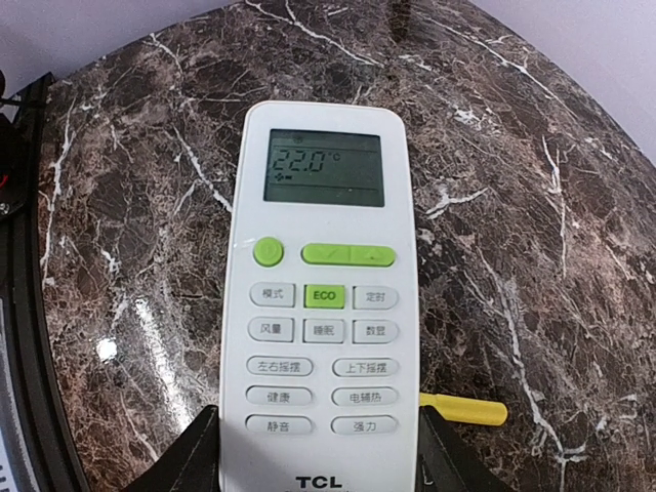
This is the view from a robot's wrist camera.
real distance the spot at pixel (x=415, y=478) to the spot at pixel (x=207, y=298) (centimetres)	21
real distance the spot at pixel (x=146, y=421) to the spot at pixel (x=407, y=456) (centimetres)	21
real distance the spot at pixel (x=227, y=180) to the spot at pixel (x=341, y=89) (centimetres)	16
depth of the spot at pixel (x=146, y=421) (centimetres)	21
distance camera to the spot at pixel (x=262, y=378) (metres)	0.09
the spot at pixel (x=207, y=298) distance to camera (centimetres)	25
